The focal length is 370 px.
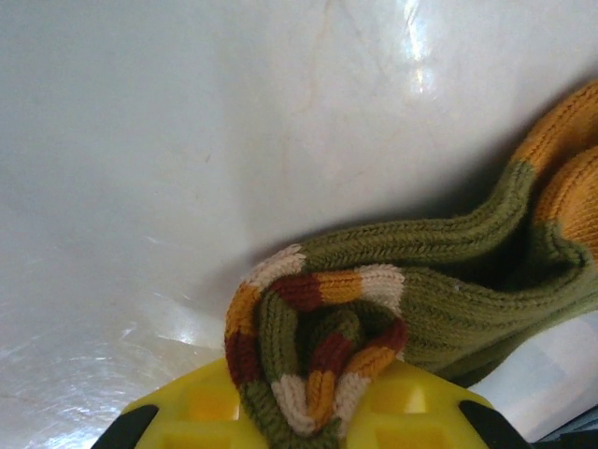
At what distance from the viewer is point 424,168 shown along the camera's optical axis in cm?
6.8

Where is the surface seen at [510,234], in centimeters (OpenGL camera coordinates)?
(4.6, -0.2, -8.0)

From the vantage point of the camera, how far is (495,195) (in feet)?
0.24

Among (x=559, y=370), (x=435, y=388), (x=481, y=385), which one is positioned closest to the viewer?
(x=435, y=388)

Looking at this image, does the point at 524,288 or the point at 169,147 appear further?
the point at 524,288

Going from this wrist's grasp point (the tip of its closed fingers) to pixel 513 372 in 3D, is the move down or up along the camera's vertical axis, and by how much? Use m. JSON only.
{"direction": "down", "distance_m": 0.032}

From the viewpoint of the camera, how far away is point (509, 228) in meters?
0.08

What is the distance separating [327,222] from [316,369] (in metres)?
0.03

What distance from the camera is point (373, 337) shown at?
0.245 ft

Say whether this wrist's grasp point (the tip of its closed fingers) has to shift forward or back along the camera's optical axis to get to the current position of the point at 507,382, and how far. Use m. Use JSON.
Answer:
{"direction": "forward", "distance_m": 0.075}

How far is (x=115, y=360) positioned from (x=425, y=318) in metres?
0.07

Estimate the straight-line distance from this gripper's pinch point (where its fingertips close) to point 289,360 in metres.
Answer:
0.03

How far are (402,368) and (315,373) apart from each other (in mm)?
22

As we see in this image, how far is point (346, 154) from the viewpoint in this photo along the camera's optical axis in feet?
0.20

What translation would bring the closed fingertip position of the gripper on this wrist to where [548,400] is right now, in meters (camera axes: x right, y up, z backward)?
(0.150, -0.072, -0.127)

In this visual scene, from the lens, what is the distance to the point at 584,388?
22.9 centimetres

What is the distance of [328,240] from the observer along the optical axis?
0.07 metres

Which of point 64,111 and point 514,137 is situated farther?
point 514,137

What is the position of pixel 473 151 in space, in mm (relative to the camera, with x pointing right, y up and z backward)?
(33, 14, -70)

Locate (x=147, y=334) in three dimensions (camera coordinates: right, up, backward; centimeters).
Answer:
(-3.0, -2.2, -7.2)

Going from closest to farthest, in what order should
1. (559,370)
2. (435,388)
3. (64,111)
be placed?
1. (64,111)
2. (435,388)
3. (559,370)

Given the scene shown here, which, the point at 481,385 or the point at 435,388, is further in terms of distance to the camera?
the point at 481,385

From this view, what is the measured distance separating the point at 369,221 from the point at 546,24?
4.3 centimetres

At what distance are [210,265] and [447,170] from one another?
0.05m

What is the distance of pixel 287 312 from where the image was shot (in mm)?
66

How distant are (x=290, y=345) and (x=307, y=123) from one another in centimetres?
3.8

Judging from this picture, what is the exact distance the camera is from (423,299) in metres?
0.07
